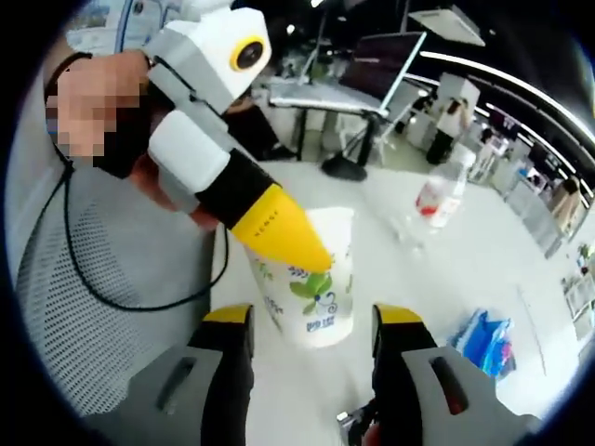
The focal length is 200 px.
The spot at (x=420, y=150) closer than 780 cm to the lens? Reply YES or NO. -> YES.
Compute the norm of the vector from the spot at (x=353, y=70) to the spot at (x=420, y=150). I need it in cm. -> I get 350.4 cm.
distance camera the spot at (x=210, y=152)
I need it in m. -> The spot at (x=210, y=152) sits about 0.065 m away.
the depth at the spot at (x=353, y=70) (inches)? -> Its depth is about 18.6 in.
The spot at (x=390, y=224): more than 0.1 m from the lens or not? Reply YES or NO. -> YES.
